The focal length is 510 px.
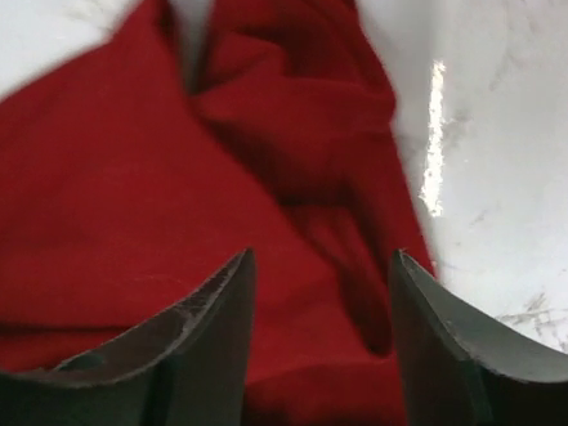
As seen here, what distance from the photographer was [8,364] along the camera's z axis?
0.775 feet

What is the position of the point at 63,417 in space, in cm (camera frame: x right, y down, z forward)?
(-2.0, 1.9, 4.9)

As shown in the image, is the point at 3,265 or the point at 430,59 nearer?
the point at 430,59

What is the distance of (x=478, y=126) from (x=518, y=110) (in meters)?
0.016

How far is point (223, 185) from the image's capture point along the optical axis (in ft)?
0.639

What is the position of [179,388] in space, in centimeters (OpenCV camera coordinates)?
(-1.5, 2.6, 7.7)

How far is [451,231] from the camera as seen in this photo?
0.205 meters

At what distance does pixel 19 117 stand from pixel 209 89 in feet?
0.266

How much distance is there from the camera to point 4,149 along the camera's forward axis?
213 millimetres

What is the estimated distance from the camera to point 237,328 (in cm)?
12.1

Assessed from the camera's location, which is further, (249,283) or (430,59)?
(430,59)

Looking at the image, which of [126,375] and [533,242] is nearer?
[126,375]

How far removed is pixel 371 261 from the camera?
19.7 cm

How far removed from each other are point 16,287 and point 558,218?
0.235m

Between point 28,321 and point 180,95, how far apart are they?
0.133 meters

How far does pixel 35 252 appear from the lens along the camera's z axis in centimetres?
22.7

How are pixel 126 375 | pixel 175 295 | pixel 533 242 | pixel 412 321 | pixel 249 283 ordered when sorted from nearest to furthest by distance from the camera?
pixel 126 375 → pixel 412 321 → pixel 249 283 → pixel 533 242 → pixel 175 295

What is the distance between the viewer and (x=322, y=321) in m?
0.210

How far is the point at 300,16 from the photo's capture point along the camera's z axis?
0.565 feet

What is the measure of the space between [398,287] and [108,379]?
0.277ft

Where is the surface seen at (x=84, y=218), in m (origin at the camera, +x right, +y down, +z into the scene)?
(-0.081, 0.002, 0.214)

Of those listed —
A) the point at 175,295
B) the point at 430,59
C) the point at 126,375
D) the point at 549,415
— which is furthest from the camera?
the point at 175,295

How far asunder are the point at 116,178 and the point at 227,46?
0.068 metres
